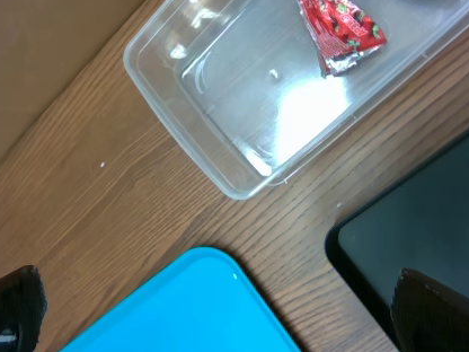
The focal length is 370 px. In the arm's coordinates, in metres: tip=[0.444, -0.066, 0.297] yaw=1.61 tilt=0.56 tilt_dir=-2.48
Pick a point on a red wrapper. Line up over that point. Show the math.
Red wrapper: pixel (348, 36)
Going straight down, the gripper lands at: (317, 191)
Offset right in the picture ≈ 0.031 m
Offset up in the picture ≈ 0.151 m
Picture right, in the arm's axes = (cos(yaw), sin(yaw)) = (cos(1.61), sin(1.61)) = (-0.039, 0.999)
Picture up, in the arm's axes = (-sin(yaw), cos(yaw)) = (-0.999, -0.039)
Move = offset right * picture right + offset up * picture up = 0.031 * (-0.039, 0.999) + 0.151 * (-0.999, -0.039) = (-0.152, 0.025) m
Goal = tip + move = (0.444, -0.066) + (-0.152, 0.025) = (0.292, -0.041) m
Distance to move = sqrt((-0.152)^2 + 0.025^2) = 0.154 m
Lined up before moving (within 0.02 m)? 0.154 >= 0.02, so no
